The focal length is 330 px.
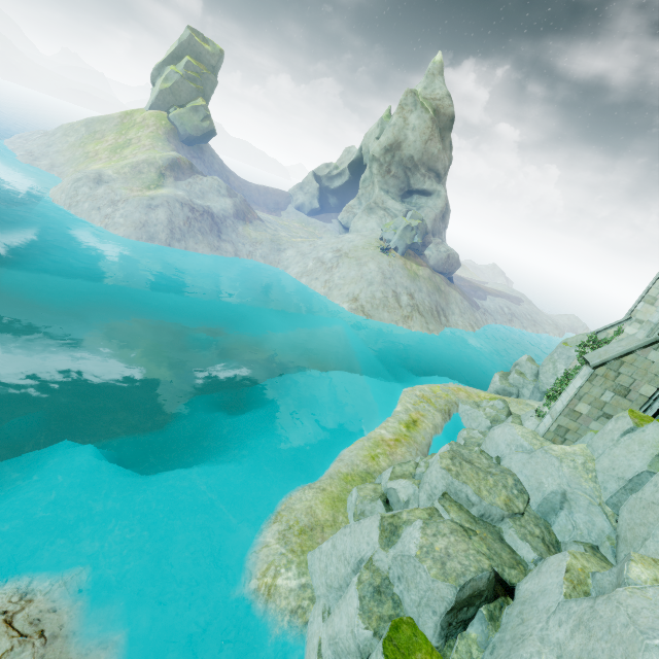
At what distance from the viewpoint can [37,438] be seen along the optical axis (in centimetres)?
1688

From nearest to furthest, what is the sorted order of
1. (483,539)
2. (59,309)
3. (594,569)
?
(594,569), (483,539), (59,309)

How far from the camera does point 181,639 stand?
9086 millimetres

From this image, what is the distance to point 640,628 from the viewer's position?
5.16 meters

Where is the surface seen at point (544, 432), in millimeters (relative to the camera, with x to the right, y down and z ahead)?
(8842, 4262, 13570)

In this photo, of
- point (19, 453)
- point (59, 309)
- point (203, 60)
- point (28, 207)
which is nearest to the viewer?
point (19, 453)

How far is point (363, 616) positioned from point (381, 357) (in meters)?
27.1

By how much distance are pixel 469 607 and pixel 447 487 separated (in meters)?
3.39

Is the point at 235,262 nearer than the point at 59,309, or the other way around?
the point at 59,309

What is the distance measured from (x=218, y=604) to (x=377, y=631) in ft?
16.7

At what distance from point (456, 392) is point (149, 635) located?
23.5 metres

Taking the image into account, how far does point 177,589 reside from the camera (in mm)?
9953

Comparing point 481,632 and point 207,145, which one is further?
point 207,145

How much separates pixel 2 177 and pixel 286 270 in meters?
39.4

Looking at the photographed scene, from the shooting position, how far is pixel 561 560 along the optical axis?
7.96 meters

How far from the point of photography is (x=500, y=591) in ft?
28.0

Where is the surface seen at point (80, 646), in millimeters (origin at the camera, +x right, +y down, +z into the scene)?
(-6126, 7800, 8117)

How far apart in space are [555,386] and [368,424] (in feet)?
37.4

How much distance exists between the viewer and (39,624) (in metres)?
7.98

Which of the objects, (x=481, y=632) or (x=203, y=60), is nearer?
(x=481, y=632)

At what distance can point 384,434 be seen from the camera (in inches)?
739

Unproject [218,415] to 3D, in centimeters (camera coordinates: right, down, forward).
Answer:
(-682, 530, 2030)

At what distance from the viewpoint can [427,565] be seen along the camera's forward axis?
314 inches
